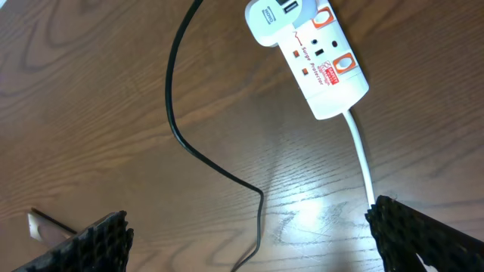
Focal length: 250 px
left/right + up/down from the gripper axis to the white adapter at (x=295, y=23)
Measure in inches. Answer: 2.1 right and 2.8 up
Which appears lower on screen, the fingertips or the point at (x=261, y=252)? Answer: The point at (x=261, y=252)
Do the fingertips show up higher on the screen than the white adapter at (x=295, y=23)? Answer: Nope
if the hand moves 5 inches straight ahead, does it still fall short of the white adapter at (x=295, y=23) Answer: Yep
